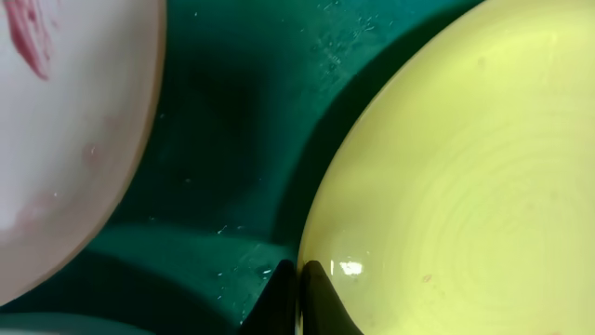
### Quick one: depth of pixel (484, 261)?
about 11.6cm

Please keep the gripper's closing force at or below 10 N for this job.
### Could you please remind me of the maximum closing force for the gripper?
10 N

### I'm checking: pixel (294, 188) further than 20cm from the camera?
no

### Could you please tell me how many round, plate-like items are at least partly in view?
Three

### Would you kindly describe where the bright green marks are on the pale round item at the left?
The marks on that pale item are actually reddish pink rather than bright green, and they are on its inner surface.

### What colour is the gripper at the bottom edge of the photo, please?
The gripper at the bottom edge is black.

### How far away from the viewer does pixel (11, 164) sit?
about 8.6cm

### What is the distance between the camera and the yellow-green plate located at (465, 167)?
about 10.3cm

